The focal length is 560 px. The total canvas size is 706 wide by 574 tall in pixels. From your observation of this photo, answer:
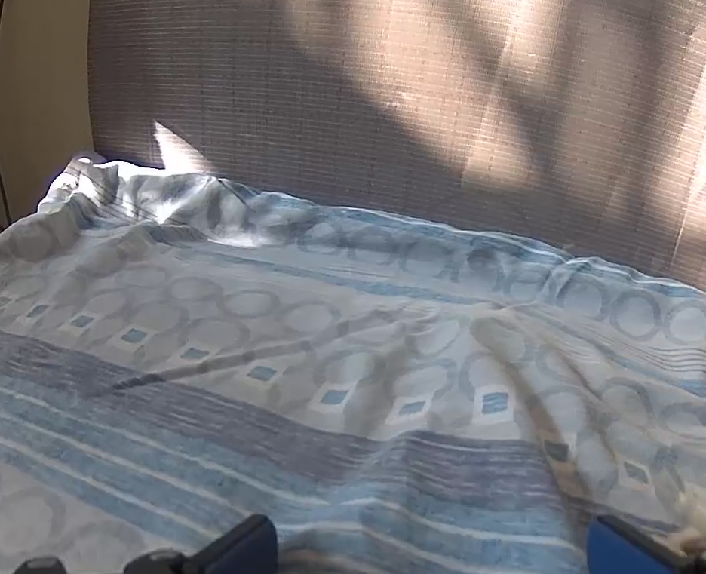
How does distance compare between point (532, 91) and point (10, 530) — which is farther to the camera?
point (532, 91)

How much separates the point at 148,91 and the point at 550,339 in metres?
0.321

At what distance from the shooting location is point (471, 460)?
0.586 ft

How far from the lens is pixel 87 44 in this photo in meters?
0.364

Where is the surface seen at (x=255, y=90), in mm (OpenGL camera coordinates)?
(-67, 132, -357)

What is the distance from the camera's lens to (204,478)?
172mm

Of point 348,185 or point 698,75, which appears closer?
point 698,75

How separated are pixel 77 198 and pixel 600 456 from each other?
36.7cm

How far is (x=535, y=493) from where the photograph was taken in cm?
15.9

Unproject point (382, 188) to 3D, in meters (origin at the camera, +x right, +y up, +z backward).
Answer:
(0.018, 0.064, -0.364)

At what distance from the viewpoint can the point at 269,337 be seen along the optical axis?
260 millimetres

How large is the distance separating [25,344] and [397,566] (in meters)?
0.203

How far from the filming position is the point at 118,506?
0.519ft

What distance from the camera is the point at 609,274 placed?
0.314m

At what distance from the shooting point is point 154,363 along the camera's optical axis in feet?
0.758

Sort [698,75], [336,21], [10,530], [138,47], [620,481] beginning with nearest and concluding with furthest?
[10,530] → [620,481] → [698,75] → [336,21] → [138,47]

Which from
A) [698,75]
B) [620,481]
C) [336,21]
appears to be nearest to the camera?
[620,481]

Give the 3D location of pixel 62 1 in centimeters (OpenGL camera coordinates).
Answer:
(-22.9, 22.9, -35.1)

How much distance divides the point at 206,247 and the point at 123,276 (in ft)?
0.209

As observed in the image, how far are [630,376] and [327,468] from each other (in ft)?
0.524

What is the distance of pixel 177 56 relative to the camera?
0.357 meters

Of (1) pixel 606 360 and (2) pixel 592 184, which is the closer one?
(1) pixel 606 360

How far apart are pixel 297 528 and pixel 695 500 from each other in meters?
0.149
